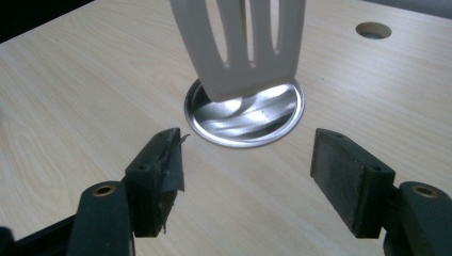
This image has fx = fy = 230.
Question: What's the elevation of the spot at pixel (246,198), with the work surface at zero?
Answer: Its height is 0 millimetres.

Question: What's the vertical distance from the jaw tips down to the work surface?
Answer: The drop is 121 millimetres.

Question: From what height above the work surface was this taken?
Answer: It's 215 millimetres up.

